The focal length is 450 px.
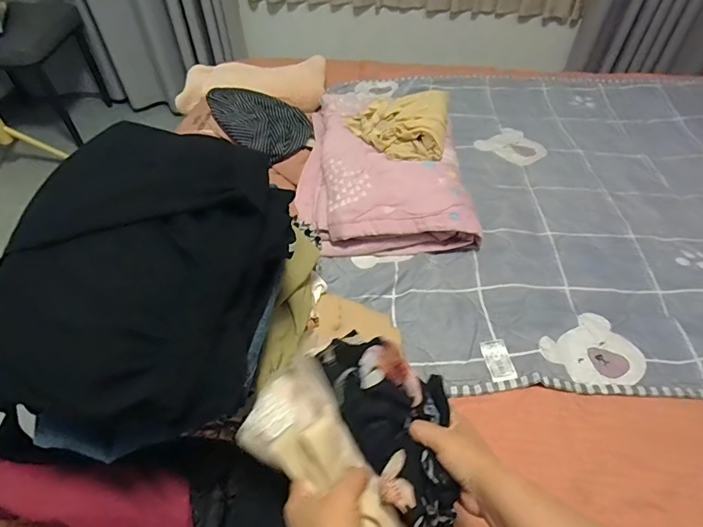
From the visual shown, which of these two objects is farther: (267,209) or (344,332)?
(344,332)

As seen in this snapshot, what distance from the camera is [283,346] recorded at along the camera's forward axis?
60.0 cm

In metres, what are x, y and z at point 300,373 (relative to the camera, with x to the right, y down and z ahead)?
(-0.055, 0.119, 0.484)

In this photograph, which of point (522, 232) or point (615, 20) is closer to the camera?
point (522, 232)

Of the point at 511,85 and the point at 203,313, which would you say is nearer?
the point at 203,313

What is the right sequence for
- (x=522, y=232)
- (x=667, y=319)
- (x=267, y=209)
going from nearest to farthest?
(x=267, y=209) < (x=667, y=319) < (x=522, y=232)

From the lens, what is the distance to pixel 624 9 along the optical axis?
6.041 feet

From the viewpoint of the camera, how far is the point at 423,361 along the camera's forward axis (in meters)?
0.723

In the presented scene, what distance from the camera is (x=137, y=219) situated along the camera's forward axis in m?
0.409

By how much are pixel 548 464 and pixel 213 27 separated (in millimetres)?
1984

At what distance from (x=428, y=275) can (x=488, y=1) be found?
5.323 feet

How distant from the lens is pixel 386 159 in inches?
36.16

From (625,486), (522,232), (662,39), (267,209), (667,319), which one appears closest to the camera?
(267,209)

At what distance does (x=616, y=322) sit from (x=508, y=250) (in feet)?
0.738

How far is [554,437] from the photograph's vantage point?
2.101 feet

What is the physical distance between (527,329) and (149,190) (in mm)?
615

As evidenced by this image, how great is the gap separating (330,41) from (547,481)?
201.7cm

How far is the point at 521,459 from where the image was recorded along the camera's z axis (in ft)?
2.049

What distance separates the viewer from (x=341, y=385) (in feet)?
1.473

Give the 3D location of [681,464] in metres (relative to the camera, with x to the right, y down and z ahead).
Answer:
(0.461, 0.281, 0.622)

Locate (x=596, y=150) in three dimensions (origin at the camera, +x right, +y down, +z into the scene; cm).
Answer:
(62.2, -28.6, 112.7)

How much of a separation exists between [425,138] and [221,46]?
140.2 cm

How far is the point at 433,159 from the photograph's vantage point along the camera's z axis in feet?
3.042
